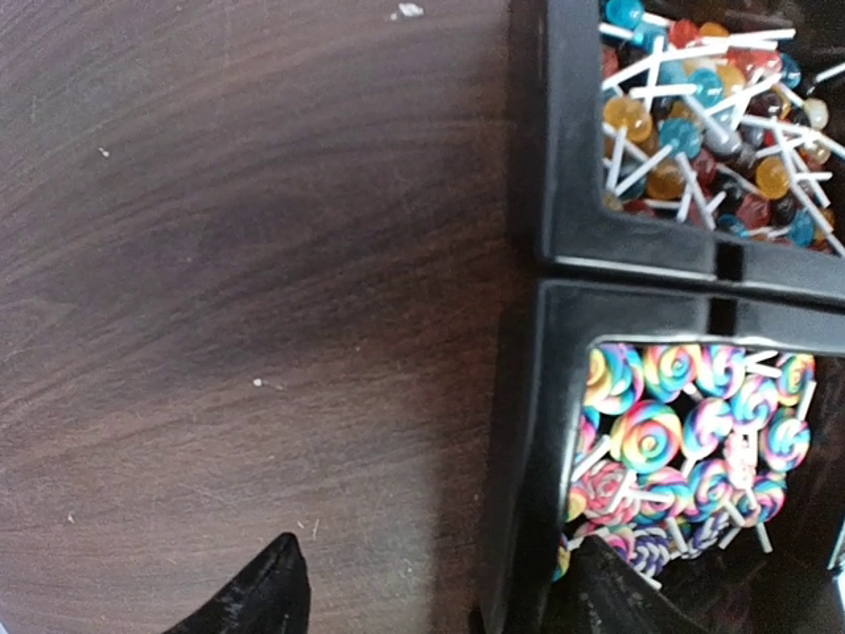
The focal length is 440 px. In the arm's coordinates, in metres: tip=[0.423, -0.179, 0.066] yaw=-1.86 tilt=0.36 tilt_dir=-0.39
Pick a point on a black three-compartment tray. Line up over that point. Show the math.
Black three-compartment tray: at (549, 336)
Where the gripper would land: (432, 471)
Error right in the image ≈ 0.015 m
Error up in the image ≈ 0.054 m
Image right, in the arm's axes = (cos(yaw), sin(yaw)) = (cos(-1.86), sin(-1.86)) = (-0.285, -0.958)
Image up, in the arm's axes = (-sin(yaw), cos(yaw)) = (0.958, -0.285)
Move = error right × image right + error up × image up = 0.015 × (-0.285, -0.958) + 0.054 × (0.958, -0.285) = (0.047, -0.030) m
Goal = tip + move = (0.423, -0.179) + (0.047, -0.030) = (0.470, -0.209) m
Length of the move = √(0.047² + (-0.030)²) = 0.056 m
Lined up before moving (within 0.02 m)? 0.056 ≥ 0.02, so no
